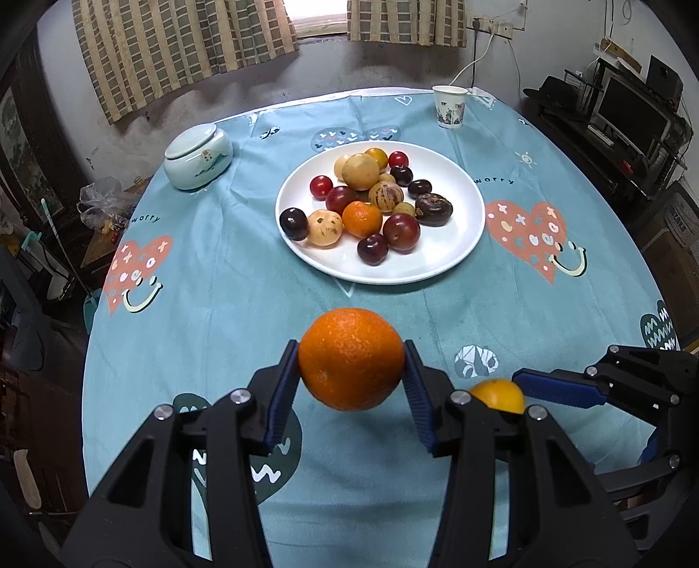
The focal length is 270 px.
Prompt: Is the surface at (434, 260) at less than 10 centimeters from the camera? True or false?
Response: false

Prompt: Of the small paper cup at (448, 107) and the big round table at (209, 306), which one is farther from the camera?
Response: small paper cup

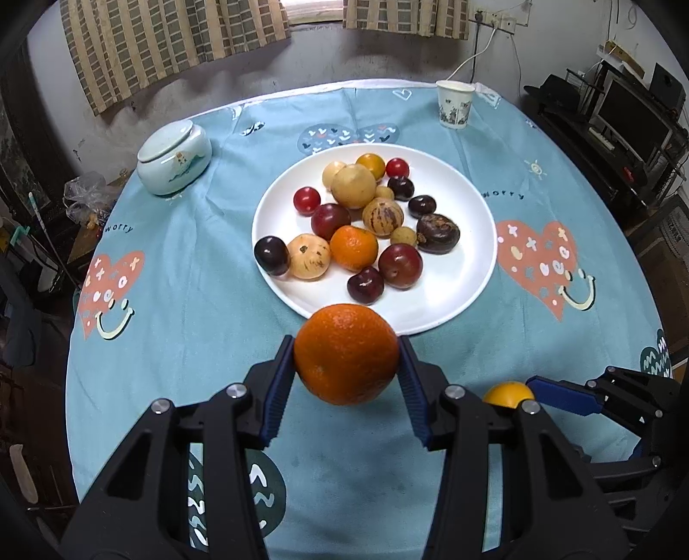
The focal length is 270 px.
Prompt: Is the smooth white plate at (467, 276) at less than 15 centimeters from the camera? True or false?
Response: false

Prompt: Of the counter at (181, 276) and the surface at (451, 323), which one is farther from the camera?
Response: counter at (181, 276)

